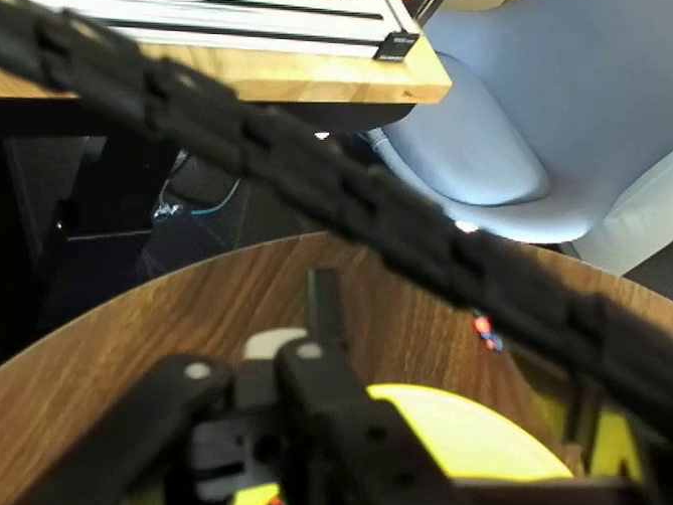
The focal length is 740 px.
> What is the distance between pixel (x=649, y=165) and the yellow bowl @ (x=460, y=432), measured point to point?
Options: 1536 mm | 761 mm
1536 mm
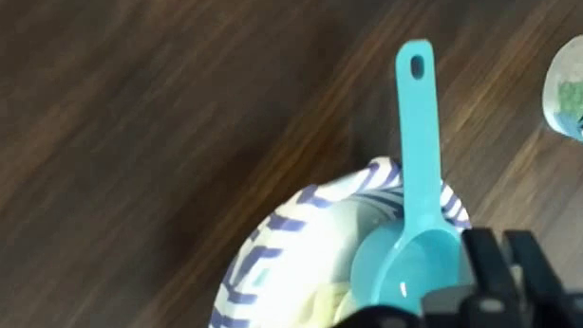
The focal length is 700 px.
> What is the distance between the stripy dish @ (x=246, y=280) and the blue scoop @ (x=418, y=142), measured point to point?
Options: 151 mm | 55 mm | 91 mm
91 mm
